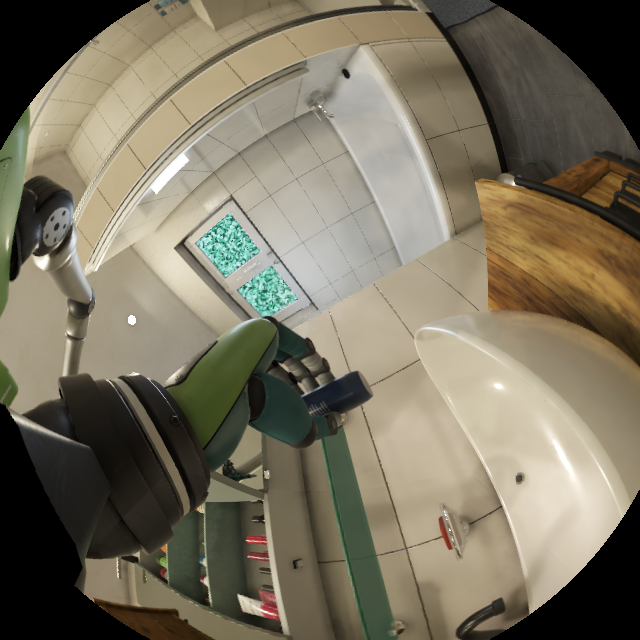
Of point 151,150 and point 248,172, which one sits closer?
point 151,150

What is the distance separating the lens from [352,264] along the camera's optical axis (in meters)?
1.606

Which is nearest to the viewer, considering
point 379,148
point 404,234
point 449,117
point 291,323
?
point 449,117

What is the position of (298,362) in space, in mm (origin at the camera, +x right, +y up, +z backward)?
(-19, -38, -192)

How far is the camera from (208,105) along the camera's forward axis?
0.350 m

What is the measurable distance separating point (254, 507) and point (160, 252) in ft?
5.436

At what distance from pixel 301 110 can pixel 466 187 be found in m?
0.973

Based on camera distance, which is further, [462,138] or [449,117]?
[462,138]

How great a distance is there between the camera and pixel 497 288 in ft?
0.991

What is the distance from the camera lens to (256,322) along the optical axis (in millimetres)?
126

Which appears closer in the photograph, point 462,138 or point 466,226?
point 462,138

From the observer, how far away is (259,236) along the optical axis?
4.807 ft

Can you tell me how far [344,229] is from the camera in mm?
1434

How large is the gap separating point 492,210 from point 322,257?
4.509 feet

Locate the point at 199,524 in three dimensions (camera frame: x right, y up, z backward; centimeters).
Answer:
(-39.7, -67.3, -41.0)

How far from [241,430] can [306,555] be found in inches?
18.38

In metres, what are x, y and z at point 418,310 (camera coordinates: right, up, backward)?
(0.294, 0.028, -0.605)

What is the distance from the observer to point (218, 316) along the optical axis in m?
1.679

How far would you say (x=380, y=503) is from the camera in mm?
315

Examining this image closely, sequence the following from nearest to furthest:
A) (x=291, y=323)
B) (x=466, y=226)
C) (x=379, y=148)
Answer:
(x=466, y=226) < (x=379, y=148) < (x=291, y=323)

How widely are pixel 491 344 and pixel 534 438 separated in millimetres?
296

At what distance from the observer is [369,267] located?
1.642m

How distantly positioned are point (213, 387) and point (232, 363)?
16 millimetres
